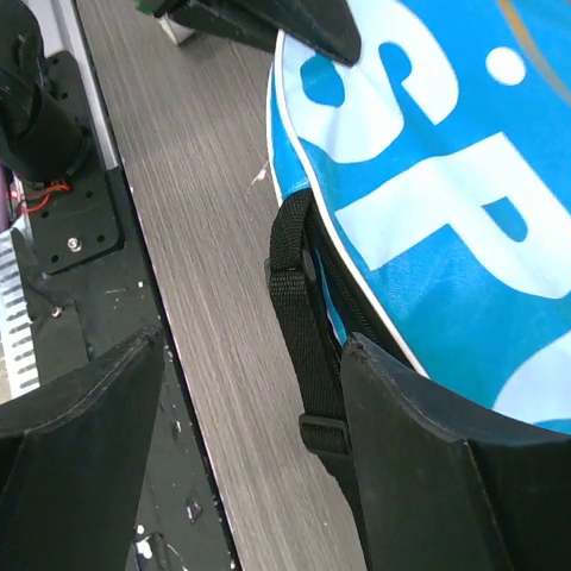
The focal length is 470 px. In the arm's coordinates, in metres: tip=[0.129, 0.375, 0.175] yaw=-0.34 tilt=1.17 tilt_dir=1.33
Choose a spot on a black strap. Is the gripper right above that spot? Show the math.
Black strap: pixel (293, 274)
Going straight down, the gripper lands at: (309, 382)
Error right in the image ≈ 0.010 m, after correcting for the viewing angle (in raw pixels, the point is left of the landing spot)
Error up in the image ≈ 0.028 m
Image right, in the arm's axes = (cos(yaw), sin(yaw)) = (cos(-0.34), sin(-0.34)) = (0.943, -0.333)
Image up, in the arm's axes = (-sin(yaw), cos(yaw)) = (0.333, 0.943)
Move = error right × image right + error up × image up = 0.010 × (0.943, -0.333) + 0.028 × (0.333, 0.943) = (0.019, 0.023) m
New position = tip + move = (0.129, 0.375) + (0.019, 0.023) = (0.148, 0.398) m
Length of the move = √(0.019² + 0.023²) = 0.030 m
Lined up (within 0.02 m)? 0.030 ≥ 0.02, so no
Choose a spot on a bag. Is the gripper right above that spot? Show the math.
Bag: pixel (456, 171)
Going straight down, the gripper lands at: (309, 382)
Error right in the image ≈ 0.078 m
Error up in the image ≈ 0.077 m
Image right, in the arm's axes = (cos(yaw), sin(yaw)) = (cos(-0.34), sin(-0.34)) = (0.943, -0.333)
Image up, in the arm's axes = (-sin(yaw), cos(yaw)) = (0.333, 0.943)
Move = error right × image right + error up × image up = 0.078 × (0.943, -0.333) + 0.077 × (0.333, 0.943) = (0.099, 0.047) m
New position = tip + move = (0.129, 0.375) + (0.099, 0.047) = (0.228, 0.422) m
Length of the move = √(0.099² + 0.047²) = 0.110 m
Lined up (within 0.02 m)? 0.110 ≥ 0.02, so no
